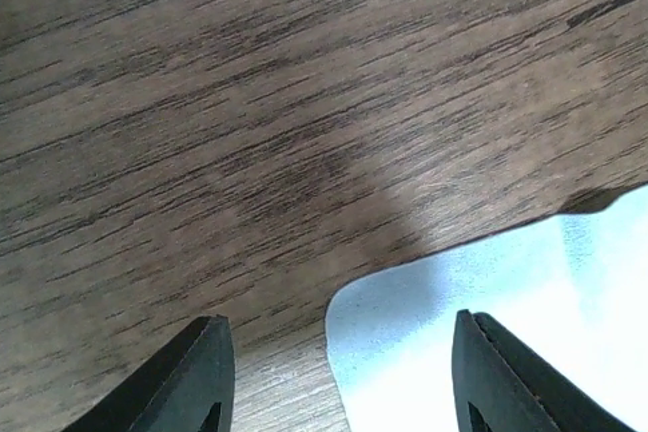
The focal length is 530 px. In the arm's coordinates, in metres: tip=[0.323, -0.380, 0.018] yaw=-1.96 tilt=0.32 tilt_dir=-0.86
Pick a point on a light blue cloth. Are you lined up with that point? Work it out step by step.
Light blue cloth: pixel (636, 296)
Where the gripper would land: (336, 321)
Error right in the picture ≈ 0.067 m
Error up in the picture ≈ -0.001 m
Picture right, in the arm's axes = (cos(yaw), sin(yaw)) = (cos(-1.96), sin(-1.96)) = (-0.379, -0.925)
Picture up, in the arm's axes = (-sin(yaw), cos(yaw)) = (0.925, -0.379)
Move = error right × picture right + error up × picture up = 0.067 × (-0.379, -0.925) + (-0.001) × (0.925, -0.379) = (-0.026, -0.062) m
New position = tip + move = (0.323, -0.380) + (-0.026, -0.062) = (0.297, -0.442) m
Distance to move = √((-0.026)² + (-0.062)²) = 0.067 m
Lined up (within 0.02 m)? 0.067 ≥ 0.02, so no
